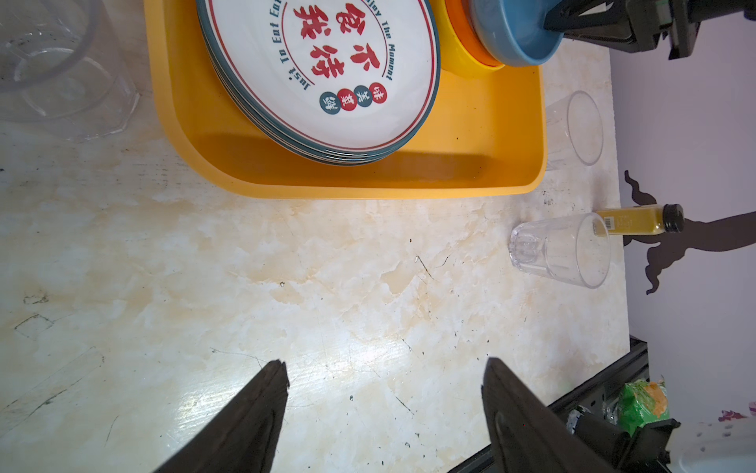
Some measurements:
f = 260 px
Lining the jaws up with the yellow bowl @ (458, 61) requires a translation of 3 inches to the right and 4 inches up.
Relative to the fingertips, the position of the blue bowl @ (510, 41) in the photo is higher.
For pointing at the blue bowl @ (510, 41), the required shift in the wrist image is up.
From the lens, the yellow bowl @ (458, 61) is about 11 inches away.
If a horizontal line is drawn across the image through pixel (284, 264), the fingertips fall below it.
